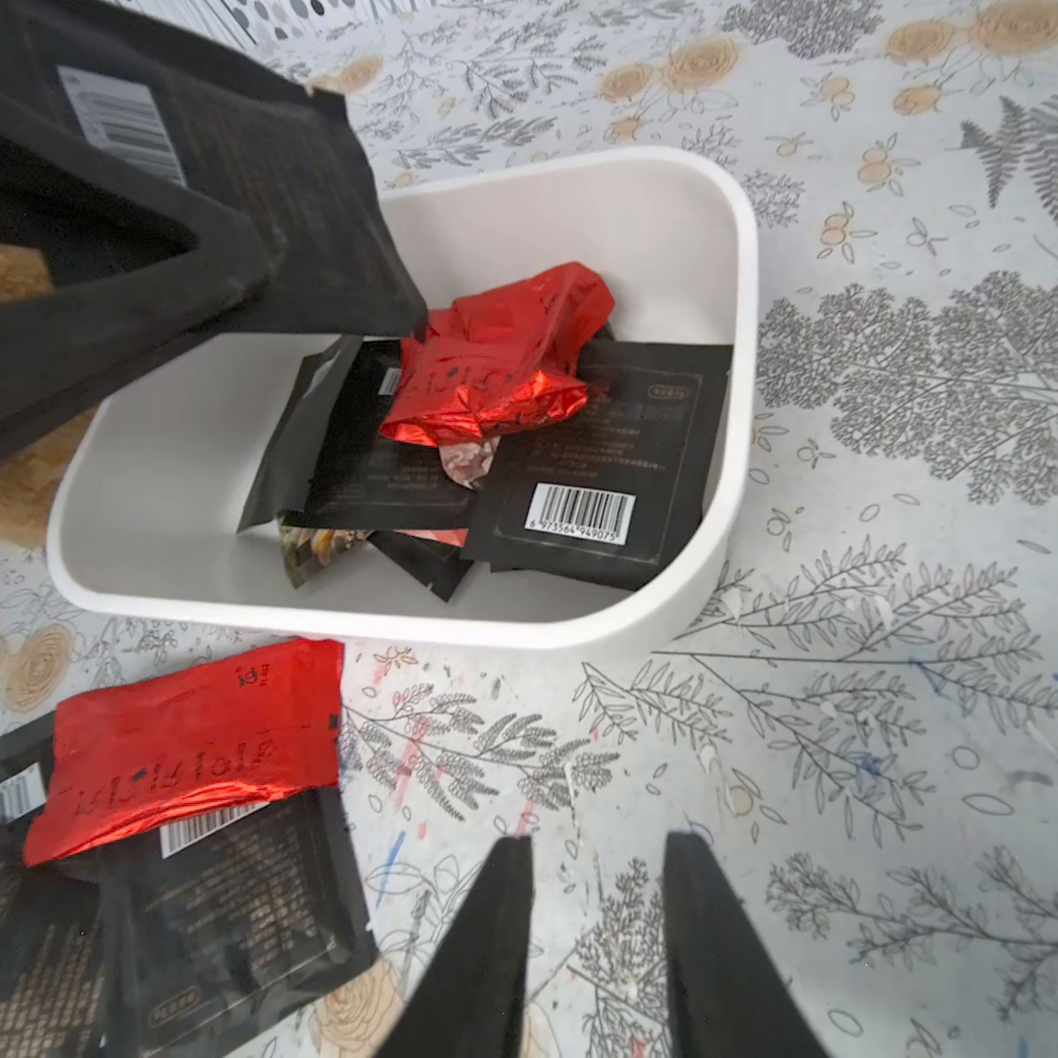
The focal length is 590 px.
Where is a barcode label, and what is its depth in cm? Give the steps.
Location: (572, 512)
Edges: (531, 502), (630, 521)
Span in the image = √((630 − 531)² + (521 − 502)²) = 101 px
Real span ≈ 3.5 cm
Depth = focal length × real span ÷ span in the image = 590 × 3.5 ÷ 101 = 20.4 cm
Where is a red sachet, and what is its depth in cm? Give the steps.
Location: (213, 736)
Edges: (163, 677), (199, 812)
Span in the image = √((199 − 163)² + (812 − 677)²) = 140 px
Real span ≈ 5.0 cm
Depth = focal length × real span ÷ span in the image = 590 × 5.0 ÷ 140 = 21.1 cm
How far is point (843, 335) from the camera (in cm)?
22.7
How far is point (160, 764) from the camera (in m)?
0.20
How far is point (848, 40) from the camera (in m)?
0.29
